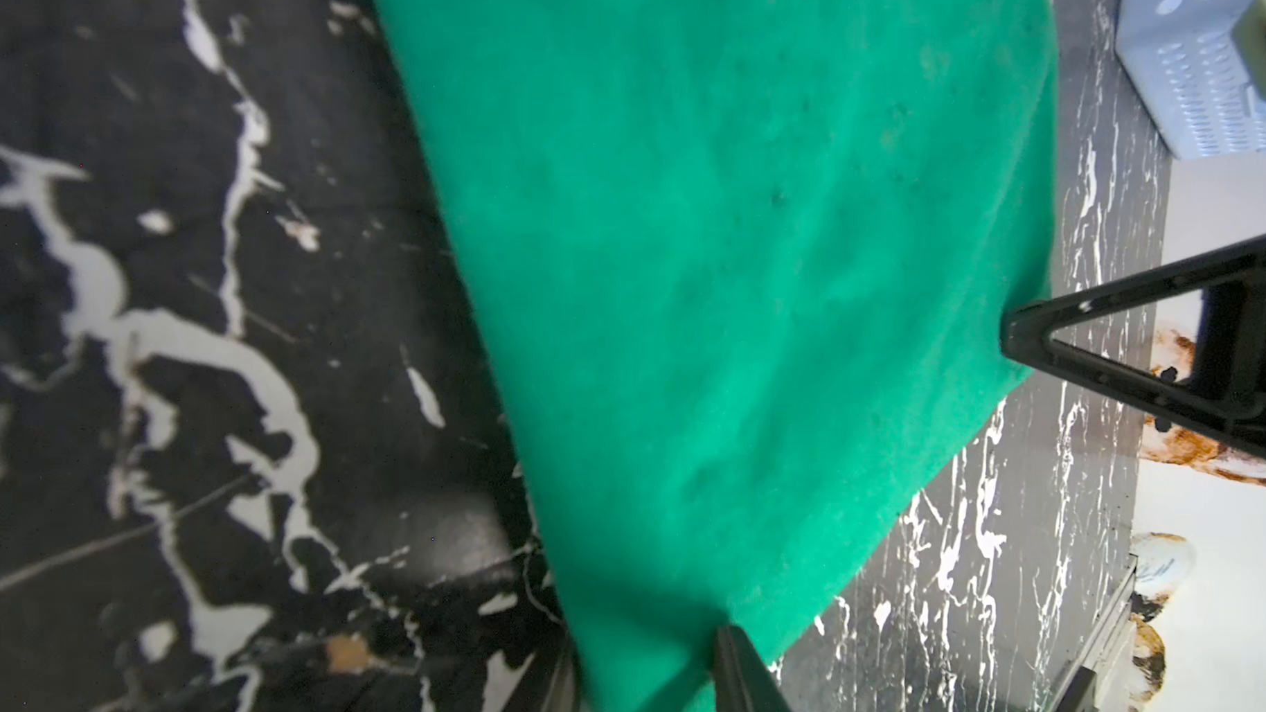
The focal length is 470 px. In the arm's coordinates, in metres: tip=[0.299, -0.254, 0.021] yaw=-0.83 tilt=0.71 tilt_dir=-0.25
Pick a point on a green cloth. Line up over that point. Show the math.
Green cloth: at (745, 174)
Where the gripper would land: (648, 646)
Error right in the image ≈ 0.013 m
Error up in the image ≈ 0.087 m
Image right, in the arm's axes = (cos(yaw), sin(yaw)) = (cos(-0.83), sin(-0.83)) = (0.675, -0.738)
Image up, in the arm's axes = (-sin(yaw), cos(yaw)) = (0.738, 0.675)
Move = error right · image right + error up · image up = 0.013 · (0.675, -0.738) + 0.087 · (0.738, 0.675) = (0.073, 0.049) m
New position = tip + move = (0.299, -0.254) + (0.073, 0.049) = (0.372, -0.205) m
Length of the move = √(0.073² + 0.049²) = 0.088 m
Lined up to begin with (within 0.02 m)? 0.088 ≥ 0.02, so no
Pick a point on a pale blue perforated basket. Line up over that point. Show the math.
Pale blue perforated basket: at (1174, 38)
Where the gripper would land: (648, 646)
Error right in the image ≈ 0.342 m
Error up in the image ≈ 0.212 m
Image right, in the arm's axes = (cos(yaw), sin(yaw)) = (cos(-0.83), sin(-0.83)) = (0.675, -0.738)
Image up, in the arm's axes = (-sin(yaw), cos(yaw)) = (0.738, 0.675)
Move = error right · image right + error up · image up = 0.342 · (0.675, -0.738) + 0.212 · (0.738, 0.675) = (0.387, -0.109) m
New position = tip + move = (0.299, -0.254) + (0.387, -0.109) = (0.686, -0.363) m
Length of the move = √(0.387² + (-0.109)²) = 0.402 m
Lined up to begin with (within 0.02 m)? 0.402 ≥ 0.02, so no
